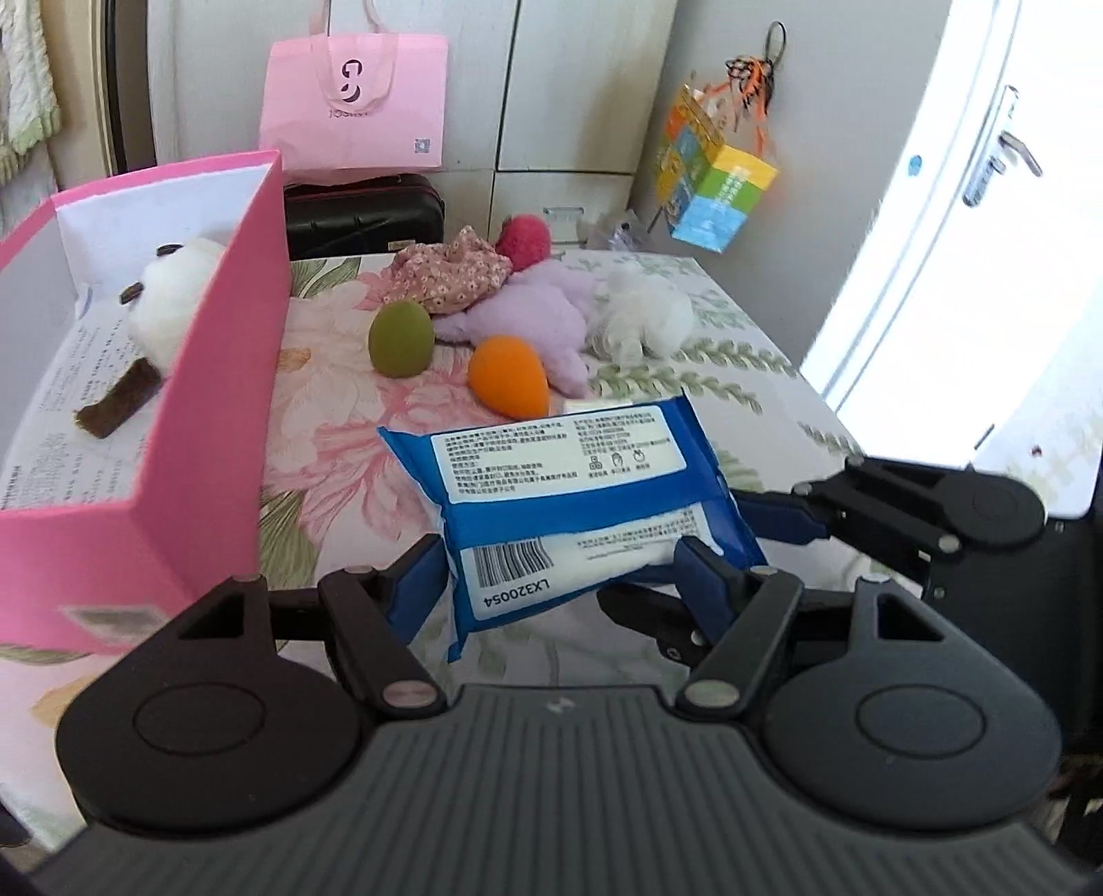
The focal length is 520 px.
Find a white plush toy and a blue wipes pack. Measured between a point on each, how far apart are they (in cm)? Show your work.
White plush toy: pixel (645, 316), depth ≈ 32.5 cm
Blue wipes pack: pixel (553, 508), depth ≈ 15.8 cm
Gap in the image plane ≈ 11.3 cm
Depth gap = 32.5 − 15.8 = 16.7 cm
Total distance = √(gap in the image plane² + depth gap²) = √(11.3² + 16.7²) = 20.2 cm
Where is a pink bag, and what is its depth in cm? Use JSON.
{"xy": [353, 107], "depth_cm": 67.8}
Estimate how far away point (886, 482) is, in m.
0.158
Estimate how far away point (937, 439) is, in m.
1.022
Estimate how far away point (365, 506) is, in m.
0.234
